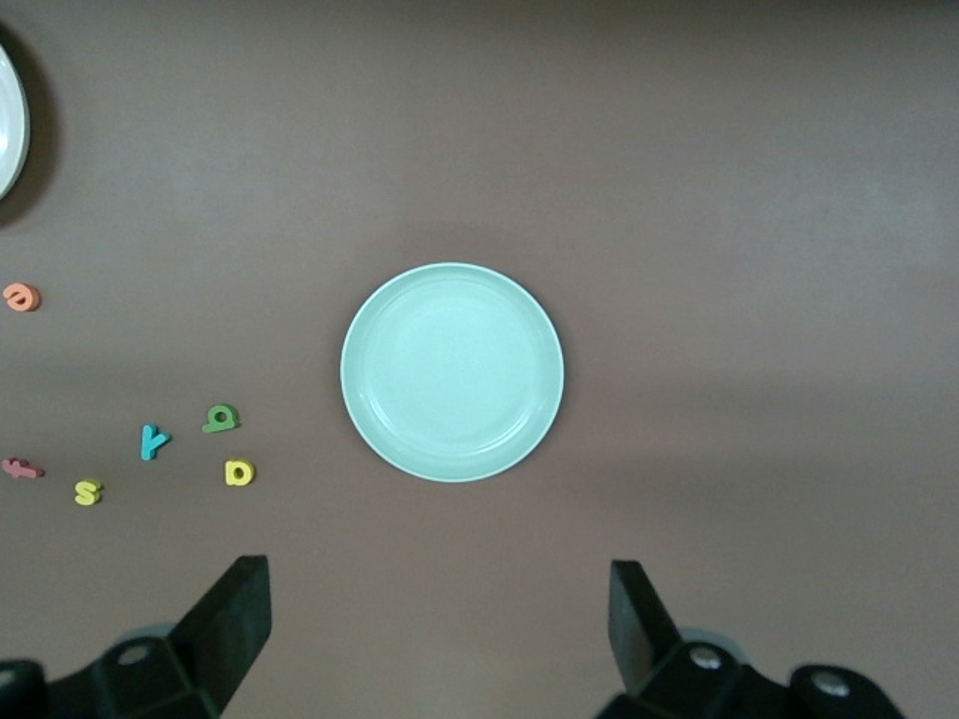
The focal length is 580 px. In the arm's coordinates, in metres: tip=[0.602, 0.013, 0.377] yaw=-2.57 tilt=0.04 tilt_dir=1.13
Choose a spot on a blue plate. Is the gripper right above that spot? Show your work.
Blue plate: pixel (451, 366)
Going straight down, the gripper lands at: (479, 372)
Offset right in the picture ≈ -0.025 m
Offset up in the picture ≈ 0.005 m
Picture right, in the arm's axes = (cos(yaw), sin(yaw)) = (cos(-2.57), sin(-2.57)) = (-0.841, -0.541)
Picture up, in the arm's axes = (-sin(yaw), cos(yaw)) = (0.541, -0.841)
Move = offset right × picture right + offset up × picture up = -0.025 × (-0.841, -0.541) + 0.005 × (0.541, -0.841) = (0.024, 0.009) m
Goal = tip + move = (0.602, 0.013) + (0.024, 0.009) = (0.626, 0.022) m
Length of the move = √(0.024² + 0.009²) = 0.026 m
Lined up (within 0.02 m)? 0.026 ≥ 0.02, so no
